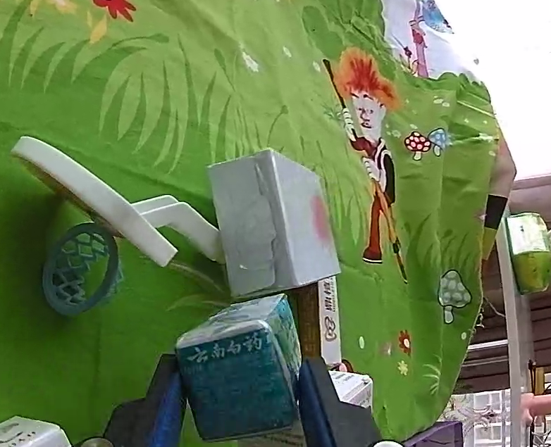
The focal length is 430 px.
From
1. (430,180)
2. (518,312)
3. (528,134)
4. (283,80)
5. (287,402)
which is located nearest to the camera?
(287,402)

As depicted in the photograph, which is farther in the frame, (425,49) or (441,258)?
(425,49)

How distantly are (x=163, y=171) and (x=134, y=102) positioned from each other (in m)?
0.039

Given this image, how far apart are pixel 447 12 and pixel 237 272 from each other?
65.2 cm

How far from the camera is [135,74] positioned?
0.213m

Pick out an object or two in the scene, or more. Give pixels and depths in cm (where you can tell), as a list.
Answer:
- teal medicine box (241, 380): 10.9 cm
- teal hoop (80, 267)
- white toy backboard (93, 197): 11.0 cm

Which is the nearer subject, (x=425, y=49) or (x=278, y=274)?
(x=278, y=274)

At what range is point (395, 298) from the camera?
1.408 feet

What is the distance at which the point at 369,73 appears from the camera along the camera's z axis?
49.8 centimetres

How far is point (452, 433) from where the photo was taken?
0.548 m

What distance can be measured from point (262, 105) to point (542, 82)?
66.8 cm

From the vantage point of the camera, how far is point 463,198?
0.530 meters

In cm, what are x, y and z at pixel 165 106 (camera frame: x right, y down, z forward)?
(-5.9, -6.4, 22.6)

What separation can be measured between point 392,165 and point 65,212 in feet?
1.373

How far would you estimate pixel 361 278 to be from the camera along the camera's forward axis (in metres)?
0.371

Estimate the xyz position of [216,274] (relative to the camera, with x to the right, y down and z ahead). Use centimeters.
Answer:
(-3.1, 2.7, 22.6)

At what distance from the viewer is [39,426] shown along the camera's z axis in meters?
0.104

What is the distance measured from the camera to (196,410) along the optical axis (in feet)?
0.352
